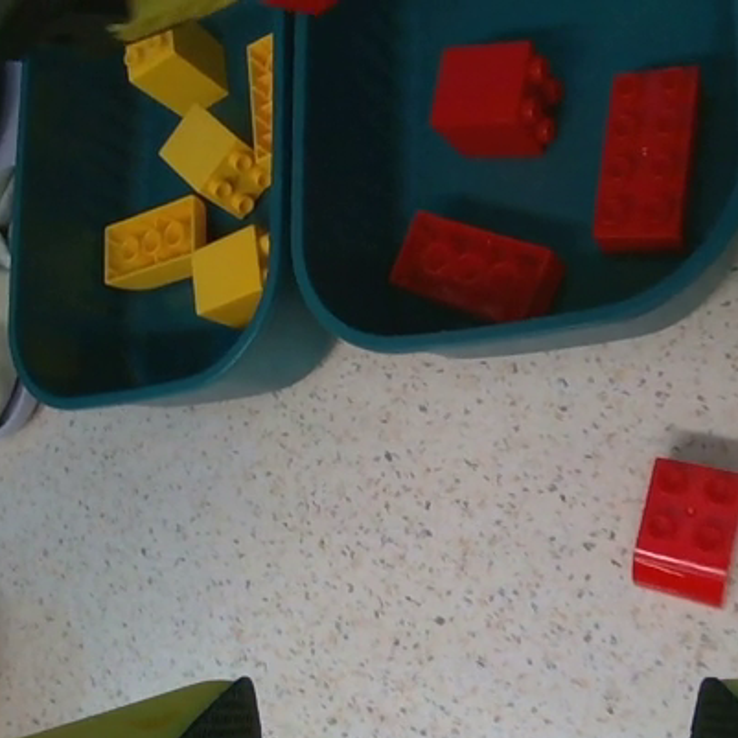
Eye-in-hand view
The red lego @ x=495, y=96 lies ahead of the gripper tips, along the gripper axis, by 240 millimetres.
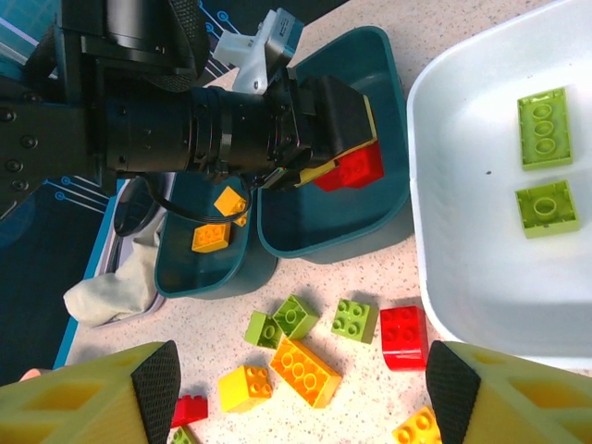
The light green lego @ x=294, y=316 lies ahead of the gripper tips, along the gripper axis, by 215 millimetres.
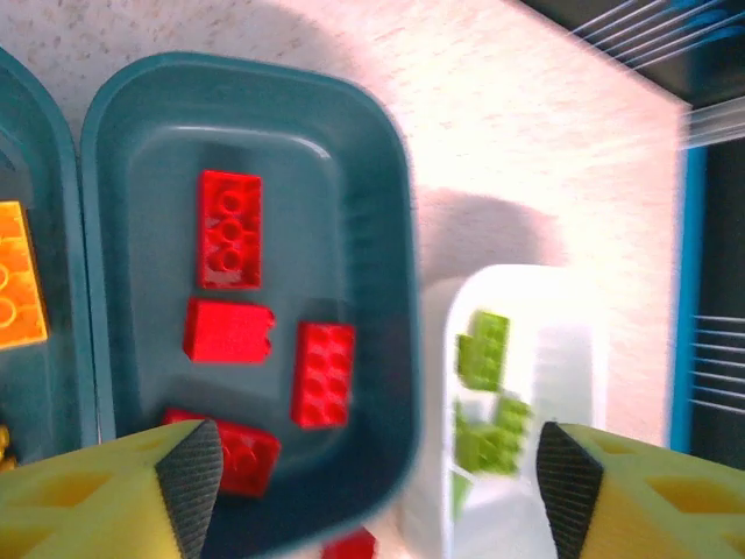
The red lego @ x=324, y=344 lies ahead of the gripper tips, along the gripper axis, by 167 millimetres.
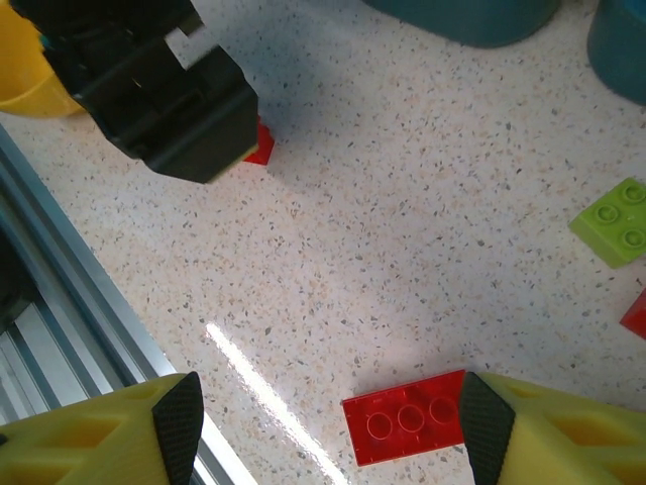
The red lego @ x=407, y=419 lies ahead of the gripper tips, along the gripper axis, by 68 millimetres.
